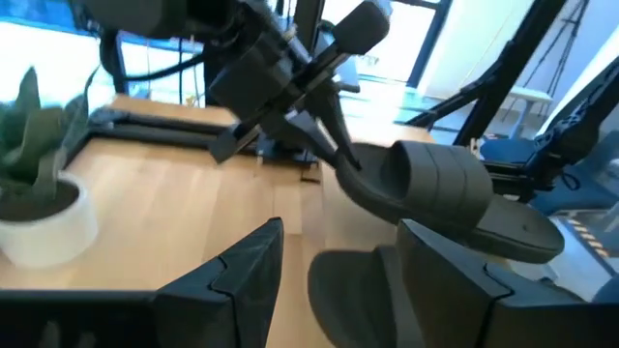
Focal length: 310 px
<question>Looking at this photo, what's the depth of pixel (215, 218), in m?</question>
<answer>Somewhere near 0.486 m.</answer>
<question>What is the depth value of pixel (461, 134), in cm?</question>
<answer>About 64.6 cm from the camera.</answer>
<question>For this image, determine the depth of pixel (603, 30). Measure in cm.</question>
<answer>The depth is 240.0 cm.</answer>
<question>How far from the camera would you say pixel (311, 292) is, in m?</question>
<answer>Maybe 0.235 m.</answer>
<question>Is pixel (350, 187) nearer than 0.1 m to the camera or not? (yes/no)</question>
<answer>no</answer>
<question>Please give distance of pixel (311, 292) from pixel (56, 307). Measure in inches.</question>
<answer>Looks like 8.4 in.</answer>
